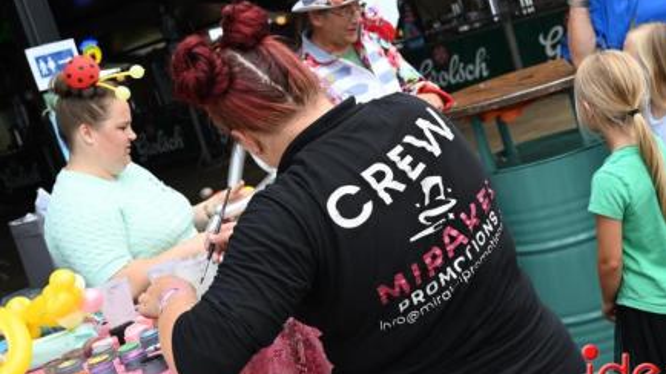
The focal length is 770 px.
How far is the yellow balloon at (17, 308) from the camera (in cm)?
187.4
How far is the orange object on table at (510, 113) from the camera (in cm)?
289.1
